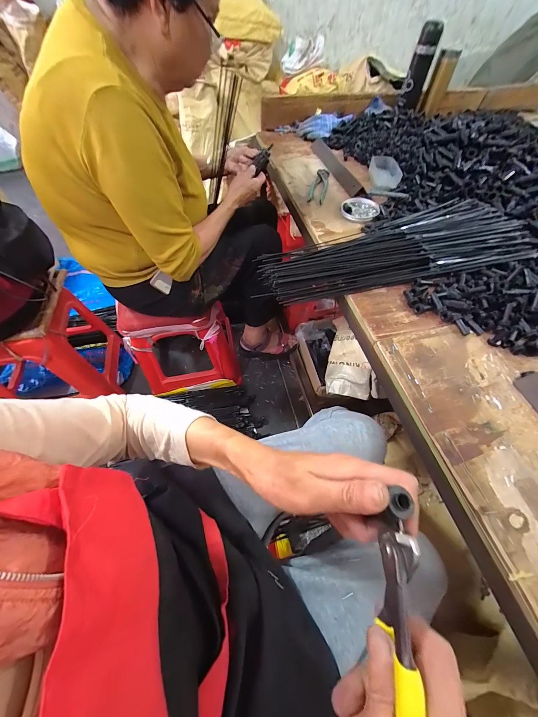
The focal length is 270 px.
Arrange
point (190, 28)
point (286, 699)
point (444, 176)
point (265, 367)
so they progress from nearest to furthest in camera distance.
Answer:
point (286, 699)
point (190, 28)
point (444, 176)
point (265, 367)

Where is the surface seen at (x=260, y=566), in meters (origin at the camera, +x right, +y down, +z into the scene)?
(-0.013, 0.307, 0.397)

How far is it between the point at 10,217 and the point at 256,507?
2.967 ft

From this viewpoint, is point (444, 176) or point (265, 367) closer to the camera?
point (444, 176)

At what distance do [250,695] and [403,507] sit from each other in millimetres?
330

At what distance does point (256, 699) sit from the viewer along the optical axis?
29.9 centimetres

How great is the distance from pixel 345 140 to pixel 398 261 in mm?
588

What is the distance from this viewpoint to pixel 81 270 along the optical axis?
1.531 metres

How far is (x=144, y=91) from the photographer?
46.6 centimetres

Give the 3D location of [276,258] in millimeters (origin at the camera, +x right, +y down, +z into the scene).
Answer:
(16, -203, 544)

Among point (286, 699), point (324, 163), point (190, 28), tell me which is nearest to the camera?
point (286, 699)

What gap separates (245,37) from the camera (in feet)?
4.965

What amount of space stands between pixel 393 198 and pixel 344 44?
6.573 feet

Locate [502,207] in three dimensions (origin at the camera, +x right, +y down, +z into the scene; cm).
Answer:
(52.9, -34.3, 60.8)

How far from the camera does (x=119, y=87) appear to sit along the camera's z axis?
41.1 centimetres

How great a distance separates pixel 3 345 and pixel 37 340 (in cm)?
8.0

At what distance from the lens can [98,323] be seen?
1.141 meters

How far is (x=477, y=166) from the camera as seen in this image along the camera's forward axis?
0.677 metres

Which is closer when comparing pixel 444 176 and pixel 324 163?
pixel 444 176

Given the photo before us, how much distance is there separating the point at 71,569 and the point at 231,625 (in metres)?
0.271

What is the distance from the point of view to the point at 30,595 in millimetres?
138

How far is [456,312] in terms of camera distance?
469mm
